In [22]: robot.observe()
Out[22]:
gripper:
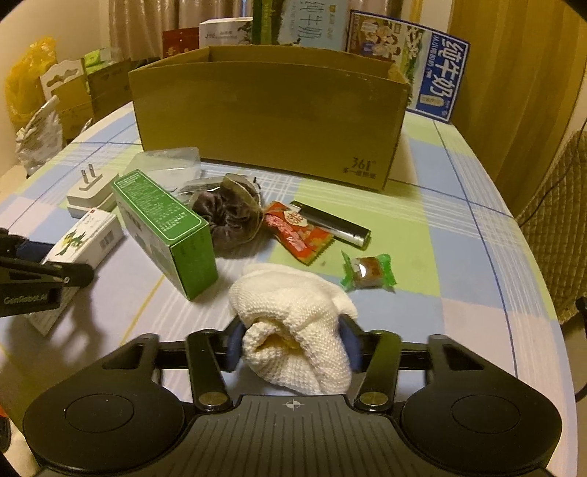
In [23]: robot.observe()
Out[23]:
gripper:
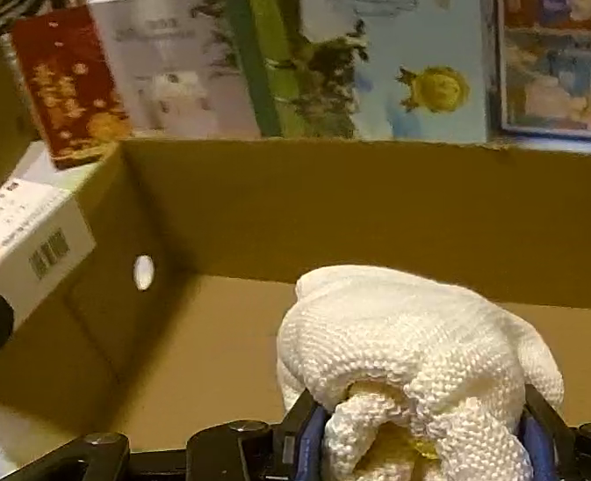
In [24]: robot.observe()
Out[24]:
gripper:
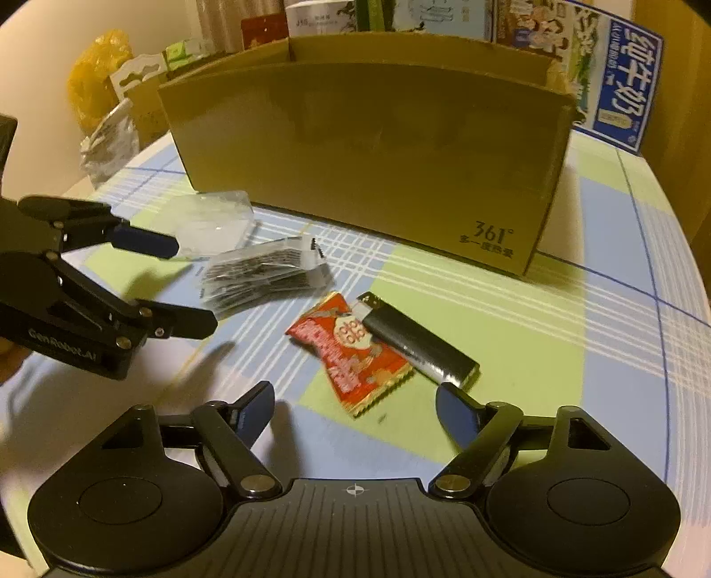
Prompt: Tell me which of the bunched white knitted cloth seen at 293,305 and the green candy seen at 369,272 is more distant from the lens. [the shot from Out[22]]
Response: the green candy

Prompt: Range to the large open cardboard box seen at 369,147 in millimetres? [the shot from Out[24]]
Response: ~190 mm

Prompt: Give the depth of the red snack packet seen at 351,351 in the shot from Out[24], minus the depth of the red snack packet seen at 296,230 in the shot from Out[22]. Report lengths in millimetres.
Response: -59 mm

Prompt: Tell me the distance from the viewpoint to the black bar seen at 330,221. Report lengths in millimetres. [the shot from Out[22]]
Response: ~247 mm

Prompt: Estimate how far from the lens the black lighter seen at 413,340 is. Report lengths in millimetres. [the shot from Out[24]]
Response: ~177 mm

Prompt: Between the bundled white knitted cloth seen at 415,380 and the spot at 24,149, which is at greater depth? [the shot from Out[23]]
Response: the spot at 24,149

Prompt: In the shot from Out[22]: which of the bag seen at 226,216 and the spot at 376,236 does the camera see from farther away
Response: the spot at 376,236

